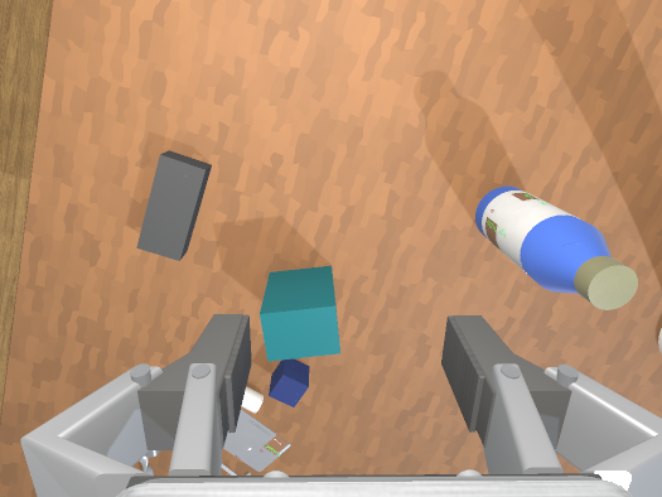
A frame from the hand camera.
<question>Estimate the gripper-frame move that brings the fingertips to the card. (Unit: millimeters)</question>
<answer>left 84 mm, then down 306 mm, then forward 214 mm</answer>
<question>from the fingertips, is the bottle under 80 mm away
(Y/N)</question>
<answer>N</answer>
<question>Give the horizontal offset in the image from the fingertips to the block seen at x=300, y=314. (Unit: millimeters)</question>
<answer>left 26 mm</answer>
